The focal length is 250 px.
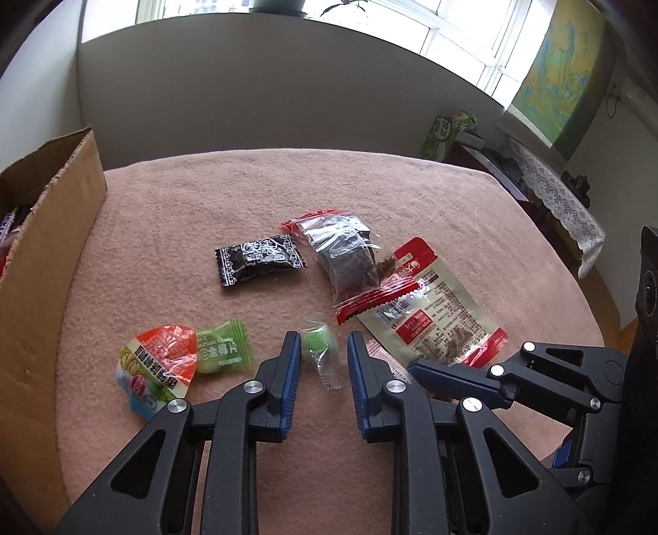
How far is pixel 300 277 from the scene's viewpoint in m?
0.15

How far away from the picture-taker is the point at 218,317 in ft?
0.40

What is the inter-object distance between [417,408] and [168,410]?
0.08 meters

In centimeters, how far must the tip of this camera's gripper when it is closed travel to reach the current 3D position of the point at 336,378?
2.3

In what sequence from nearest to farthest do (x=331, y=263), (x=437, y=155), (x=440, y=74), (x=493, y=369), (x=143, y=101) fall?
(x=493, y=369) < (x=331, y=263) < (x=143, y=101) < (x=440, y=74) < (x=437, y=155)

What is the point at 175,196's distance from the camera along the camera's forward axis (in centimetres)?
16.6

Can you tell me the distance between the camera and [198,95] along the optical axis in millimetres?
437

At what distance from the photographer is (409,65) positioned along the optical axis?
53.6 cm

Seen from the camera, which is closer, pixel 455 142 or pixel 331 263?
pixel 331 263

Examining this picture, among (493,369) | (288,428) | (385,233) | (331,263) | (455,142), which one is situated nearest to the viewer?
(288,428)

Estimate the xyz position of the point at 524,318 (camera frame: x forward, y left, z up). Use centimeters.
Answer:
(17.6, -18.4, -4.2)

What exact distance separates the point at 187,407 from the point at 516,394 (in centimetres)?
13.6

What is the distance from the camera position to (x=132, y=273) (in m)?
0.12

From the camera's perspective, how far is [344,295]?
0.13m

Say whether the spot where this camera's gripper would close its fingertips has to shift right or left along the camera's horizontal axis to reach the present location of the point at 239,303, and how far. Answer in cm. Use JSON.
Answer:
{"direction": "left", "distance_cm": 4.5}

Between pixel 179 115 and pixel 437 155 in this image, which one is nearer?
pixel 179 115

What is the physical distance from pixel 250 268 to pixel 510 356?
7.68 inches

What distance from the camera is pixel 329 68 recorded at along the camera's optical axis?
499 millimetres

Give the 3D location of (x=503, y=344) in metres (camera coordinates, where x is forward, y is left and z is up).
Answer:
(0.126, -0.114, -0.045)

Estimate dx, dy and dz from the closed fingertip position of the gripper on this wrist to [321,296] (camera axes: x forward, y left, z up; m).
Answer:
(0.015, 0.001, 0.021)

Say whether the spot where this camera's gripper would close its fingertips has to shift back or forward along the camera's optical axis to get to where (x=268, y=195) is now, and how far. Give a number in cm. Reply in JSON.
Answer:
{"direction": "forward", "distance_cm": 5.9}

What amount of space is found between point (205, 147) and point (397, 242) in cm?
60.6

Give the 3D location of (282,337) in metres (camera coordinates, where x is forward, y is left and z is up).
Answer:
(0.126, 0.021, -0.033)

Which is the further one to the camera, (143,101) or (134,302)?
(143,101)

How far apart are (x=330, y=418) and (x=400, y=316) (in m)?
0.07

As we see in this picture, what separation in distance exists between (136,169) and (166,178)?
1.79 inches

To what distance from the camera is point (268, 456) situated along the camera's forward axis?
8.6 cm
